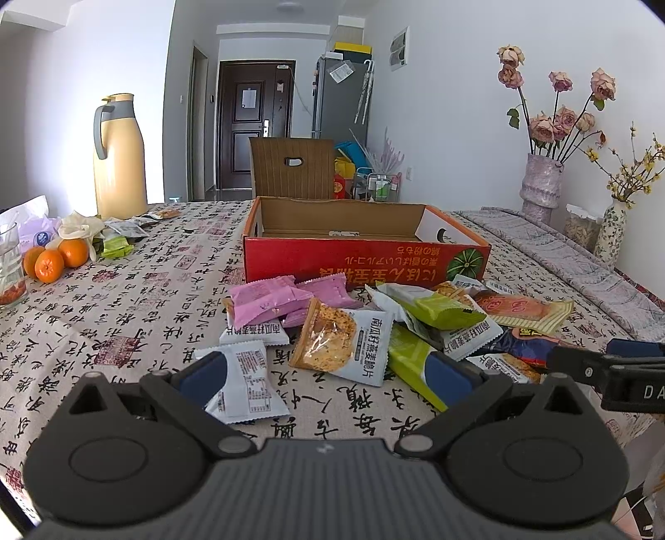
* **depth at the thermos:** 55.2 cm.
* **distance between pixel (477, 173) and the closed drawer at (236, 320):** Closed drawer not found.
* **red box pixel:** (362, 254)
